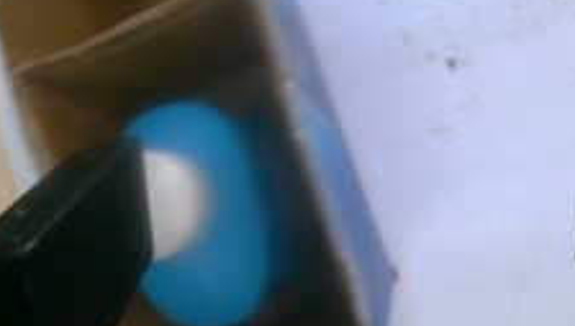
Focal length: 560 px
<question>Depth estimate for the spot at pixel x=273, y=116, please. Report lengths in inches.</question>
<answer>Roughly 13.4 in from the viewpoint.</answer>
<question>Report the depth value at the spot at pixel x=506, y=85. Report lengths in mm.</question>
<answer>Depth: 331 mm.</answer>
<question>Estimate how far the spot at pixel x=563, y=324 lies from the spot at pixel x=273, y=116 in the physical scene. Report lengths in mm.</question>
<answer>~215 mm</answer>
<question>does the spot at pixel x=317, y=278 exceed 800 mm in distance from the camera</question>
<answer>No</answer>
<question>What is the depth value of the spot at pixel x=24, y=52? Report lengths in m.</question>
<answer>I'd estimate 0.216 m.</answer>
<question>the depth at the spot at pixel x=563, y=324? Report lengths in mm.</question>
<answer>Depth: 329 mm.</answer>
